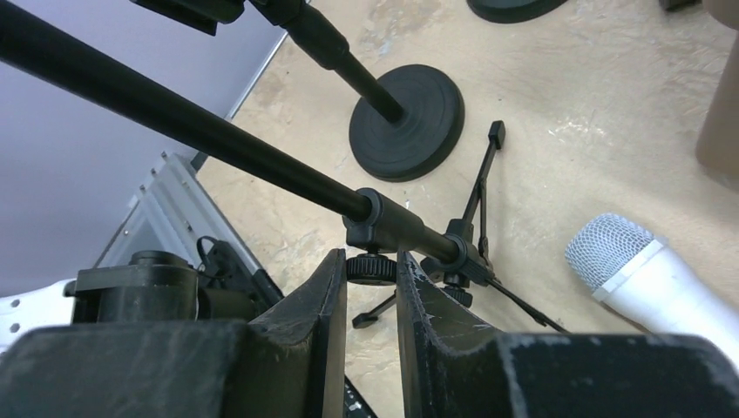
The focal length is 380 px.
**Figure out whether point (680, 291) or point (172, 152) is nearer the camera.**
point (680, 291)

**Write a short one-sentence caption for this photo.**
A gripper reaches toward a black stand among other equipment on a worn beige surface.

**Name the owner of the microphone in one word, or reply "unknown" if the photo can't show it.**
Unknown

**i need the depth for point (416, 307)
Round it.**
9 centimeters

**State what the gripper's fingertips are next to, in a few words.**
A black knob on the stand

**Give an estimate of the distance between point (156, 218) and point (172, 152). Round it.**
10 centimeters

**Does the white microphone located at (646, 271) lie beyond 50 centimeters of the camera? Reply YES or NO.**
NO

